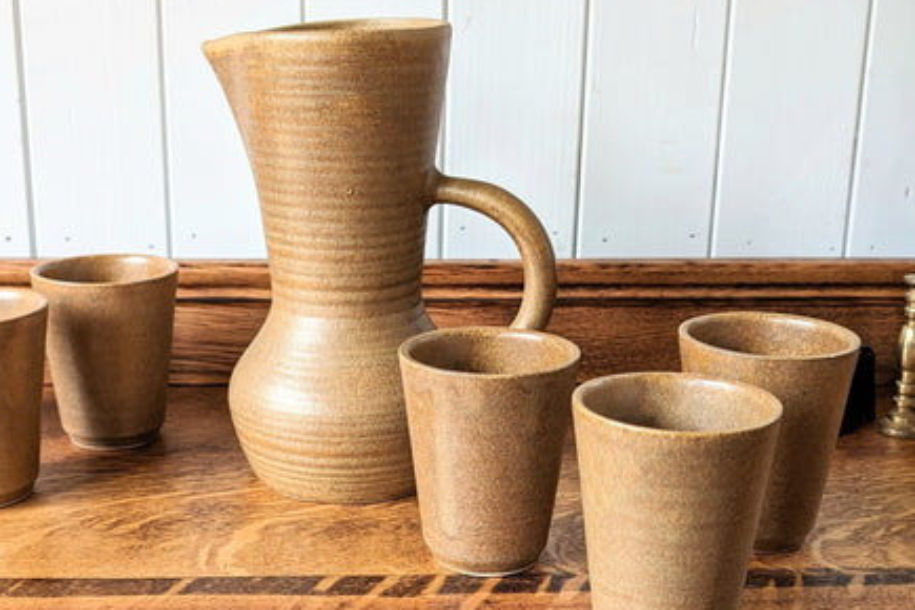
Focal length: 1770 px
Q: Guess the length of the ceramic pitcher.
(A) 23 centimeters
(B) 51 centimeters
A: A
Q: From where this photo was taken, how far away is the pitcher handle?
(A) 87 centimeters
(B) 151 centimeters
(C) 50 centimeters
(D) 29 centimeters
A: A
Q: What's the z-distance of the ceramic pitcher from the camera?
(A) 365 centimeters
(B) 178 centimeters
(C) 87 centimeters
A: C
